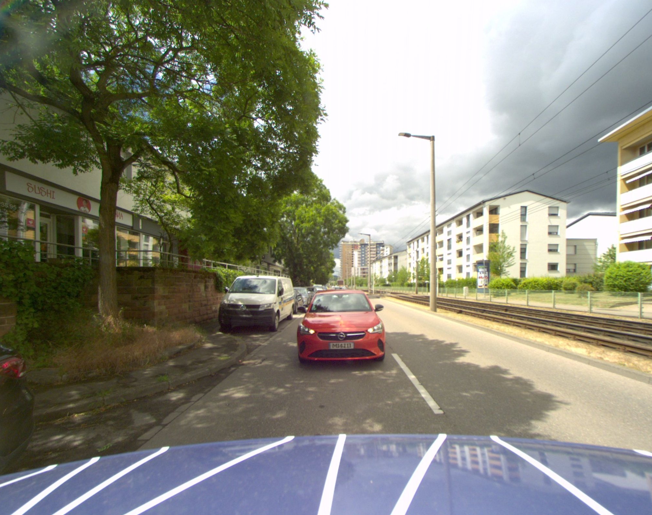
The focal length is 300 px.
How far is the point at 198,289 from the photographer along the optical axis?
1032 centimetres

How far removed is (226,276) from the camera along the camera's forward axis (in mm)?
12541

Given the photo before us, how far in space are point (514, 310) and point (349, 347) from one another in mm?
17657

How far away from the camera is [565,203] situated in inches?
1645

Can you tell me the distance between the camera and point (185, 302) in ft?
31.1

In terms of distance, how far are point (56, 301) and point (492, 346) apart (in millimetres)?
9897

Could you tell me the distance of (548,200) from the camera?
4188 cm

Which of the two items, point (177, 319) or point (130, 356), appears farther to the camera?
point (177, 319)

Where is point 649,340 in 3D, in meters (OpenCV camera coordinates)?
(10.05, 2.56, 8.40)

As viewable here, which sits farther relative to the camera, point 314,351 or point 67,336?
point 67,336

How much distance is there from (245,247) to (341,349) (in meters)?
4.48

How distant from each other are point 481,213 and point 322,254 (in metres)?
28.6

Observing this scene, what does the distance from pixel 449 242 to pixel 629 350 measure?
173ft

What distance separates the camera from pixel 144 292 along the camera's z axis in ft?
26.0

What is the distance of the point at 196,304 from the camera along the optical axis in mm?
10196

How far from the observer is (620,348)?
6680 mm

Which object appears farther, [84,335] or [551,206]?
[551,206]

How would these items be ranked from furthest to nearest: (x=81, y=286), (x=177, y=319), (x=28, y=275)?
(x=177, y=319) → (x=81, y=286) → (x=28, y=275)

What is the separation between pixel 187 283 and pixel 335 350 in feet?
21.6

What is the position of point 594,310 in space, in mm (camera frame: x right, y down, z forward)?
(13472, 2636, 13837)

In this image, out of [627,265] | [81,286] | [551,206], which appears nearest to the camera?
[81,286]

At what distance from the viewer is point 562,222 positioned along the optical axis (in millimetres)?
41604

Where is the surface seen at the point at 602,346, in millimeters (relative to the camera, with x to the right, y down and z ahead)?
(7169, 2310, 7058)
